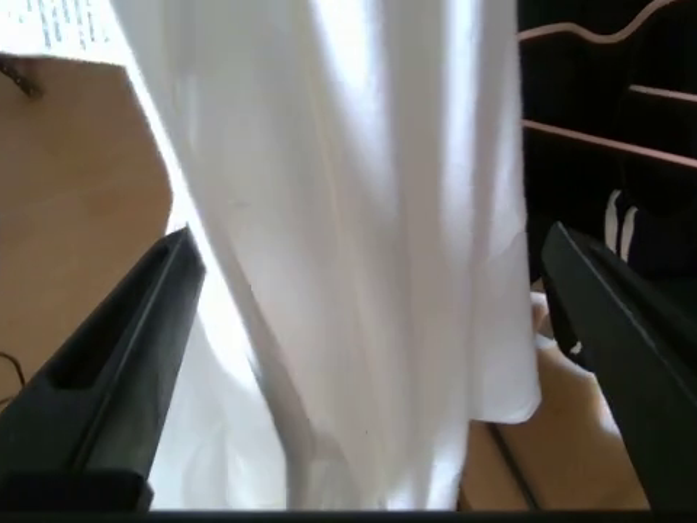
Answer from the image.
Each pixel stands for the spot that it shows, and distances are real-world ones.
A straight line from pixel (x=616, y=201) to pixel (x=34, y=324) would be 150.1 cm long.
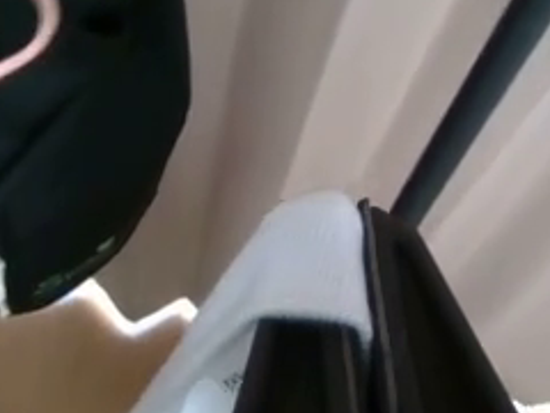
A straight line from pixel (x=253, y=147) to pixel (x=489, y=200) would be 33.9 cm long.
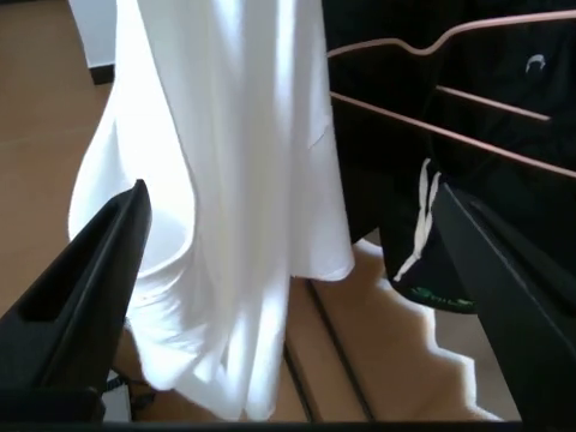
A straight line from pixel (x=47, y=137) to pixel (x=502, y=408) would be 183.0 cm long.
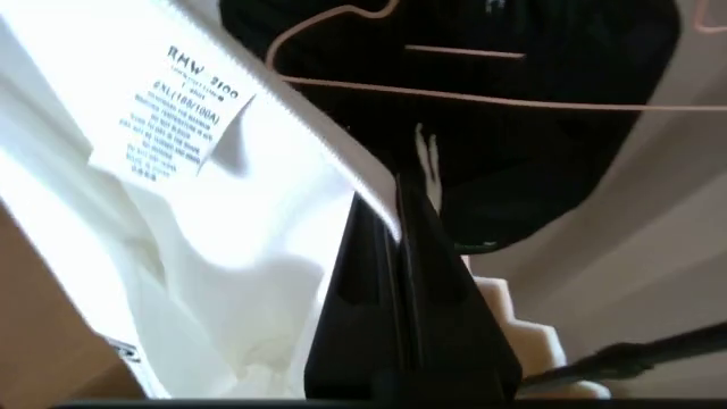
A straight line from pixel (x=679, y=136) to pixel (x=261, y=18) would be 70.7 cm long.
